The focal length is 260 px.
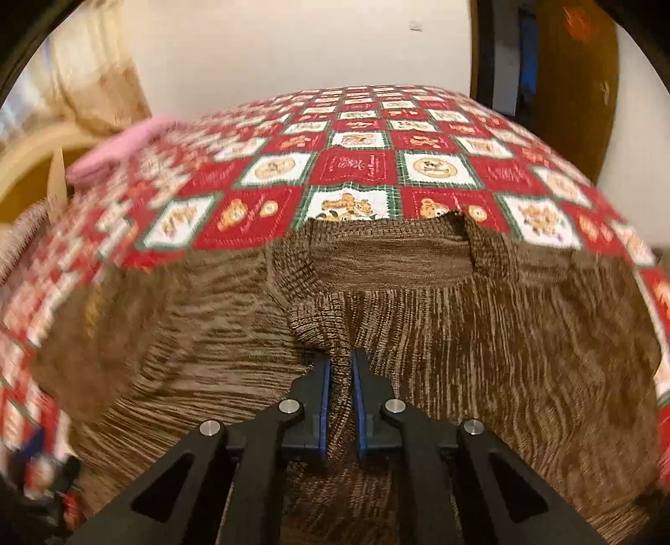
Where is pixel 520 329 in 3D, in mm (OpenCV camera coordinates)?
(99, 22, 112)

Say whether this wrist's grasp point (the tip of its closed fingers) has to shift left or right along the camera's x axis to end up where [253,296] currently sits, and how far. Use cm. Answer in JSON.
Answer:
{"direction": "left", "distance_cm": 5.2}

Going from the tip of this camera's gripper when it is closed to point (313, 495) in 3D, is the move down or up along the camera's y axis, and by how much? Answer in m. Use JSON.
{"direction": "down", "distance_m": 0.046}

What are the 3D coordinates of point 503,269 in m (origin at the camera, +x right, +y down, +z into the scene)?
(0.103, -0.012, 0.135)

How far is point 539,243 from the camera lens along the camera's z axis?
0.159 meters

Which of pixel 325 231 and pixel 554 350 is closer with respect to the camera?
pixel 554 350

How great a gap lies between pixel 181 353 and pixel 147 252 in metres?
0.156

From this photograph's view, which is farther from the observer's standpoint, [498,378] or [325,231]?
[325,231]

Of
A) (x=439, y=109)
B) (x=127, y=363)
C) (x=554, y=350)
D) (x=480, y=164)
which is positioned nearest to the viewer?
(x=554, y=350)

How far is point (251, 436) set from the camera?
63 millimetres

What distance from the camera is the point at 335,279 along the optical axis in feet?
0.499

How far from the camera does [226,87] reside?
1.309 metres

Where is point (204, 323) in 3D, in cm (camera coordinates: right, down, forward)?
(-8.1, 2.1, 14.2)

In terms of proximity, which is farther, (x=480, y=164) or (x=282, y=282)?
(x=480, y=164)

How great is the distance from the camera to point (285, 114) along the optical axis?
0.514 metres

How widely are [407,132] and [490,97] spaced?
3733 millimetres

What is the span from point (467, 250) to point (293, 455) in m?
0.150

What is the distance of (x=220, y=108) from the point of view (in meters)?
1.429

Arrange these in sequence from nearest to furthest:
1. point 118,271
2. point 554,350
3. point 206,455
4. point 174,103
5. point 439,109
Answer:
point 206,455 < point 554,350 < point 118,271 < point 439,109 < point 174,103

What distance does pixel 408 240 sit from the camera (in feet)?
0.536

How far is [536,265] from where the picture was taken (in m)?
0.133

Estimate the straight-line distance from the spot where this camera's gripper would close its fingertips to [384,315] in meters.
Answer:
0.032

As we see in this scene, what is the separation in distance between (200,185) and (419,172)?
27.2cm

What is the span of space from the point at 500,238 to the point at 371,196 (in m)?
0.118

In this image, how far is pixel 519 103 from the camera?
2281 mm

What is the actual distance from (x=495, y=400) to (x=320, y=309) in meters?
0.098

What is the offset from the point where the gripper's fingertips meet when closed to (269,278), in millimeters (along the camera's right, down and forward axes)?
(-43, -43, 26)
